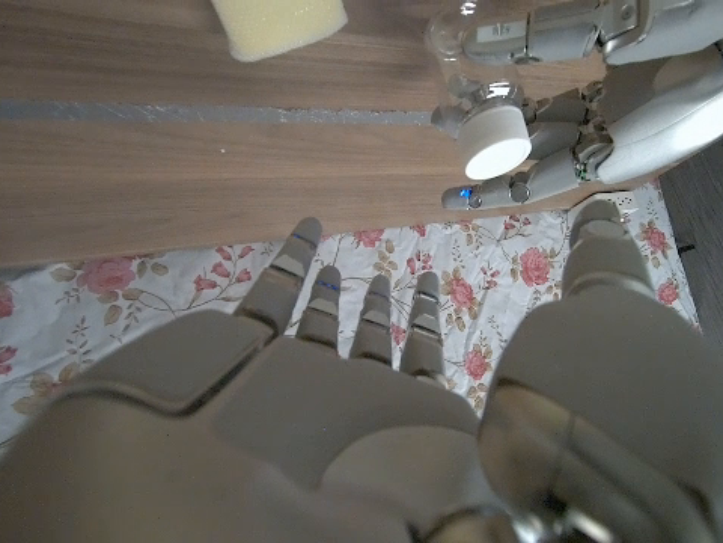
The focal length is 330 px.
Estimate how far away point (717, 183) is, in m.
1.52
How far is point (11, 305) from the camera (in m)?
0.41
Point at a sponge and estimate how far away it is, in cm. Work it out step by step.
Location: (270, 24)
Edges: (226, 30), (336, 30)
Apparent span = 336 - 226 = 110 px
Actual span ≈ 6.6 cm
Depth = focal length × actual span / apparent span = 330 × 6.6 / 110 = 19.8 cm
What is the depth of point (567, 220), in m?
0.81
